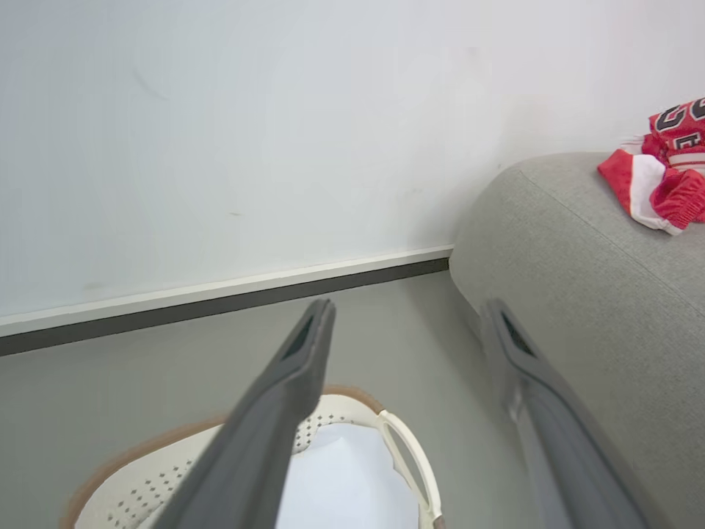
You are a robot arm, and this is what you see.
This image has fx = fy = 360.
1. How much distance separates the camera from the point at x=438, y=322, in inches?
approximately 27.4 inches
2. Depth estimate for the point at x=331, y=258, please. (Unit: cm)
approximately 67.7 centimetres
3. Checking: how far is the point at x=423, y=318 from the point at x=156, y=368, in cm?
approximately 45.8 centimetres
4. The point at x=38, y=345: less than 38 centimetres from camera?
no
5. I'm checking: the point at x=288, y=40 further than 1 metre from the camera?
no
